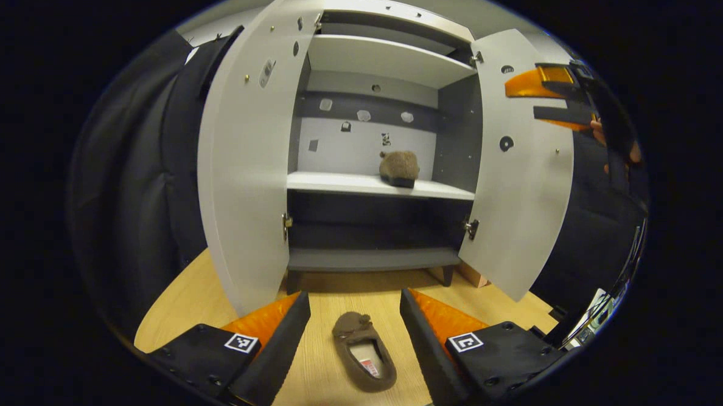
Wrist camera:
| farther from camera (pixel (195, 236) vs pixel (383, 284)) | pixel (195, 236) |
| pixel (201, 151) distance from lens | 10cm |
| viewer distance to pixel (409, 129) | 67cm |
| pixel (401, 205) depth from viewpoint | 72cm |
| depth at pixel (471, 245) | 46cm |
